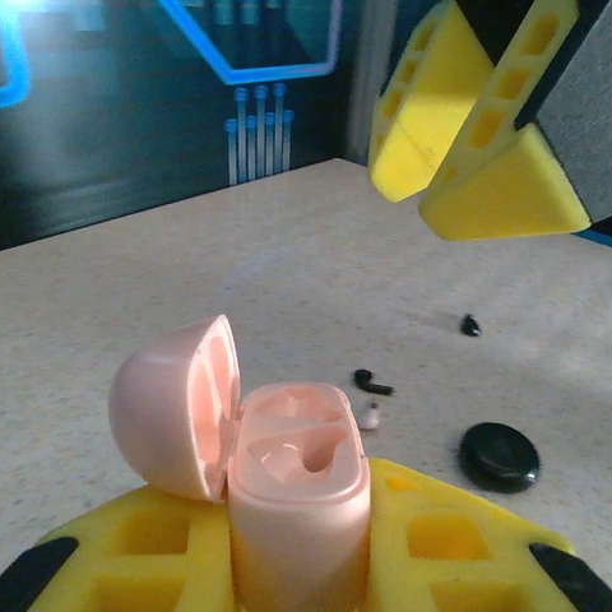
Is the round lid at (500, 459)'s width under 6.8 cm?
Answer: Yep
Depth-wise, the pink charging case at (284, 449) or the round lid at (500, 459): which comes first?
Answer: pink charging case
